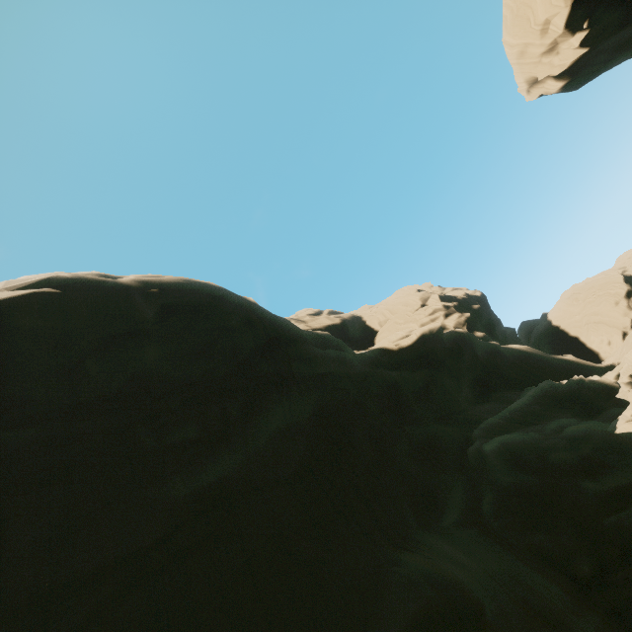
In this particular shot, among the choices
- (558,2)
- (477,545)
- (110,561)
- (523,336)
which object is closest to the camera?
(110,561)

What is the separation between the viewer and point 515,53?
2305 cm

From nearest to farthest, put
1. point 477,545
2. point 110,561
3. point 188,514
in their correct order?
1. point 110,561
2. point 188,514
3. point 477,545

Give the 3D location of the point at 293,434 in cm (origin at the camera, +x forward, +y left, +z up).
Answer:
(2031, 143, -759)

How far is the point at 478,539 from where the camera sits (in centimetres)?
1692

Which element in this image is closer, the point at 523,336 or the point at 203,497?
the point at 203,497

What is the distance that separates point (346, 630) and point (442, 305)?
44.8 meters

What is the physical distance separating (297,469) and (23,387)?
15.0m

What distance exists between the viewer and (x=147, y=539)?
13.6m

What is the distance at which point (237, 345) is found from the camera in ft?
78.9

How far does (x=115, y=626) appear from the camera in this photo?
10375mm

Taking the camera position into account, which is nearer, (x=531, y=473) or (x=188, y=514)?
(x=188, y=514)

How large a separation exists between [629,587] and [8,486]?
2664 cm

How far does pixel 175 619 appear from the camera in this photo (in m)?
11.1

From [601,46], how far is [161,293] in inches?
1324

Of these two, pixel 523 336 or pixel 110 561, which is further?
pixel 523 336

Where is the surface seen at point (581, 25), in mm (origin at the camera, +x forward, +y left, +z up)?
(18453, -15483, 16983)

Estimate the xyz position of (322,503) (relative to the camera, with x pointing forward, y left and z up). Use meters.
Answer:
(16.70, -0.34, -9.89)

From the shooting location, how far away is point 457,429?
23938 millimetres

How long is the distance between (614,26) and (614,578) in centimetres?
2932

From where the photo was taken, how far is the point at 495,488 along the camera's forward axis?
18.1 metres

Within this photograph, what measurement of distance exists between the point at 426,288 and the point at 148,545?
65.0 metres

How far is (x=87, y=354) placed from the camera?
18000 millimetres
